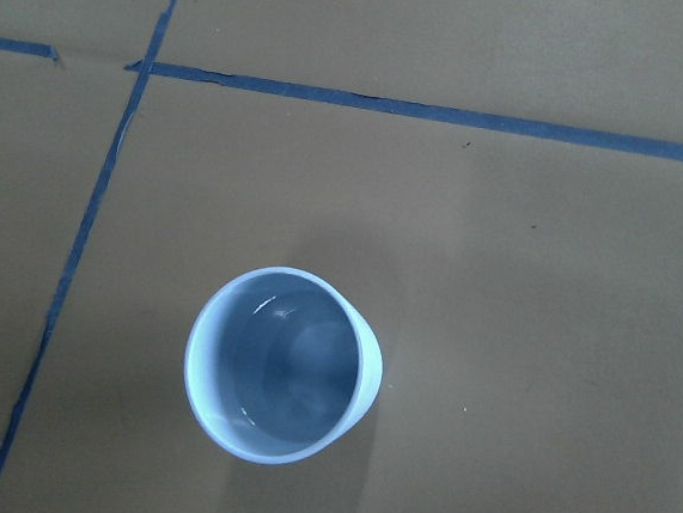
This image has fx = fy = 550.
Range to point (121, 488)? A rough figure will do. Roughly 339 mm
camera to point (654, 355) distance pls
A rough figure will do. Roughly 286 mm
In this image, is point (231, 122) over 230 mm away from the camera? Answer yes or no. Yes
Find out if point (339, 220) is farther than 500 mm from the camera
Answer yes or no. No
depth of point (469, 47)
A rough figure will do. Roughly 350 mm
